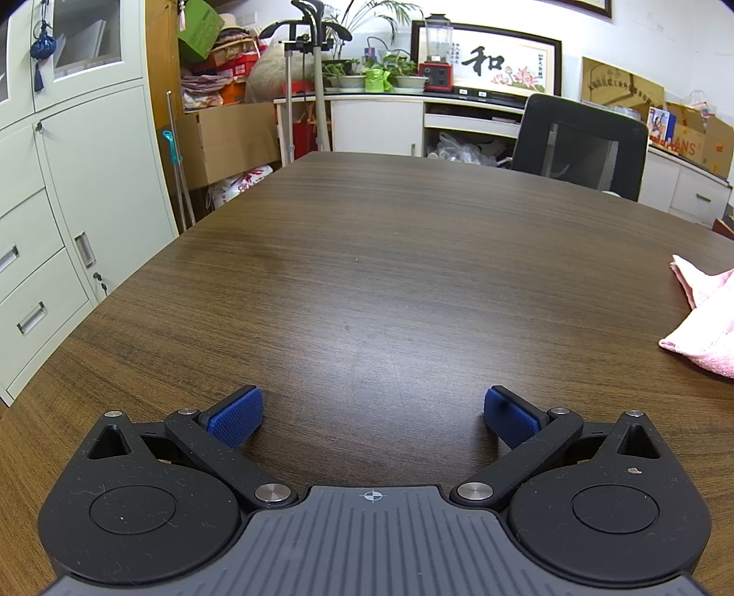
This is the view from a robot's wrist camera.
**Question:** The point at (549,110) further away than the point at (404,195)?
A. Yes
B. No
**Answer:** A.

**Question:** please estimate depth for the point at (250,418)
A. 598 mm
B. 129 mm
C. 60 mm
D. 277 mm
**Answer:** B.

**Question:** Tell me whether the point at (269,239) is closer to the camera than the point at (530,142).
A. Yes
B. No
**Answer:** A.

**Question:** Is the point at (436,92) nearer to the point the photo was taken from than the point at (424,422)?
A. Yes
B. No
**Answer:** B.

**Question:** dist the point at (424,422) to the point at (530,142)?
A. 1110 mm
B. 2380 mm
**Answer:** A.

